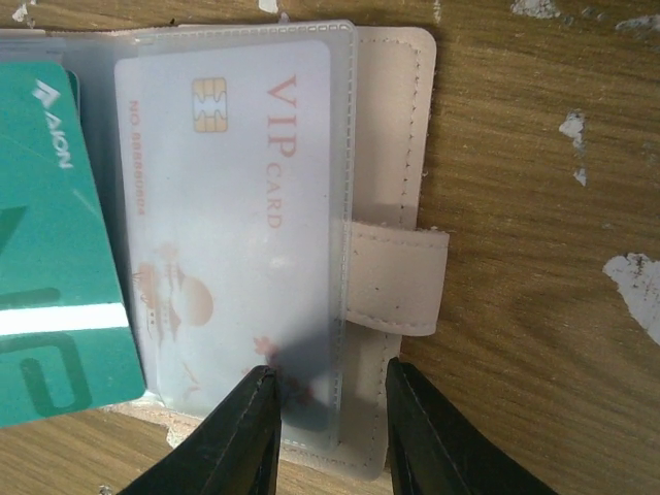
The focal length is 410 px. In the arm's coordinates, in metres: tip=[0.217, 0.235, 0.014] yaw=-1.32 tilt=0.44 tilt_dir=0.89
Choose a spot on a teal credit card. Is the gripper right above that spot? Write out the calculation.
Teal credit card: pixel (69, 360)
Going straight down, the gripper lands at: (333, 387)
Gap right in the image ≈ -0.067 m
Gap up in the image ≈ 0.004 m
Image right, in the arm's axes = (cos(yaw), sin(yaw)) = (cos(-1.32), sin(-1.32)) = (0.248, -0.969)
Image up, in the arm's axes = (-sin(yaw), cos(yaw)) = (0.969, 0.248)
Move = gap right × image right + gap up × image up = -0.067 × (0.248, -0.969) + 0.004 × (0.969, 0.248) = (-0.013, 0.066) m
Target = tip + move = (0.217, 0.235) + (-0.013, 0.066) = (0.204, 0.301) m
Length of the move = √((-0.013)² + 0.066²) = 0.067 m
Lined up (within 0.02 m)? 0.067 ≥ 0.02, so no
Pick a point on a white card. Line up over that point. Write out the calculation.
White card: pixel (225, 128)
Going straight down, the gripper lands at: (333, 387)
Gap right in the image ≈ -0.021 m
Gap up in the image ≈ 0.060 m
Image right, in the arm's axes = (cos(yaw), sin(yaw)) = (cos(-1.32), sin(-1.32)) = (0.248, -0.969)
Image up, in the arm's axes = (-sin(yaw), cos(yaw)) = (0.969, 0.248)
Move = gap right × image right + gap up × image up = -0.021 × (0.248, -0.969) + 0.060 × (0.969, 0.248) = (0.053, 0.035) m
Target = tip + move = (0.217, 0.235) + (0.053, 0.035) = (0.270, 0.270) m
Length of the move = √(0.053² + 0.035²) = 0.064 m
Already lined up (within 0.02 m)? 0.064 ≥ 0.02, so no
